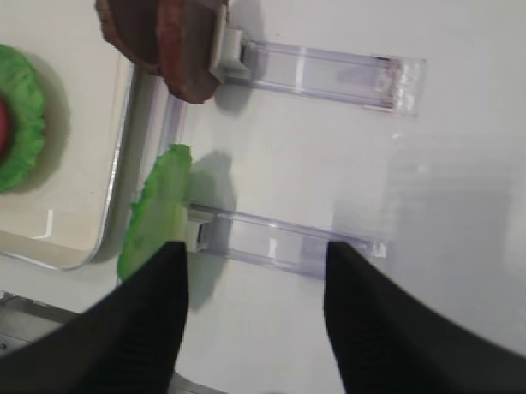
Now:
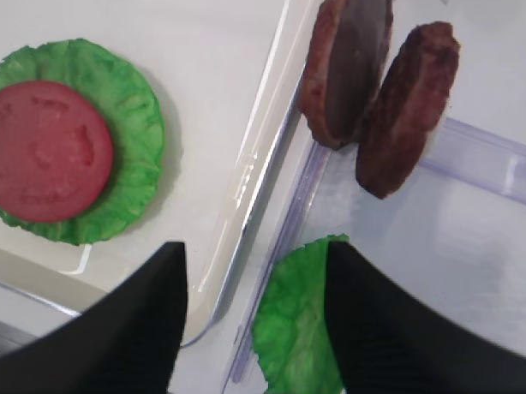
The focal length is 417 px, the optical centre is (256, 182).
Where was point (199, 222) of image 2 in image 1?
[92, 167]
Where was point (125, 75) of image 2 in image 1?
[9, 57]
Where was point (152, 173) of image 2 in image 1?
[36, 127]
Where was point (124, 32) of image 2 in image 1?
[15, 28]
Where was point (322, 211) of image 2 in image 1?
[189, 140]
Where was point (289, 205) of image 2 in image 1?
[161, 140]
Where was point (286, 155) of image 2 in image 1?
[152, 99]
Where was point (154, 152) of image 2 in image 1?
[36, 111]
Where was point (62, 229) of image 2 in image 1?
out of view
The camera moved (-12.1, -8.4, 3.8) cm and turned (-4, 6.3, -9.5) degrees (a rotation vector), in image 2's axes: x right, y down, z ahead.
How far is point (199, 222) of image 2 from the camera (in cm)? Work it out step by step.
In image 1: (92, 167)
Lens distortion: small
Corrected for the turn = (92, 167) rotated by (4, -6.3, 9.5) degrees = (43, 104)
Shift in x = 43 − 199 = -156 px
Pixels from centre = 43 − 256 = -213 px
Depth = (focal length × move right − pixels from centre × move ahead) / shift = (417 × (-12.1) − (-213) × 3.8) / (-156) = (-5045.7 − (-809.4)) / (-156) = -4236.3 / (-156) = 27.2 cm
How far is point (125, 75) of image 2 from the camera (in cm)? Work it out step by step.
In image 1: (9, 57)
Lens distortion: small
Corrected for the turn = (9, 57) rotated by (4, -6.3, 9.5) degrees = (-36, -34)
Shift in x = -36 − 125 = -161 px
Pixels from centre = -36 − 256 = -292 px
Depth = (focal length × move right − pixels from centre × move ahead) / shift = (417 × (-12.1) − (-292) × 3.8) / (-161) = (-5045.7 − (-1109.6)) / (-161) = -3936.1 / (-161) = 24.4 cm
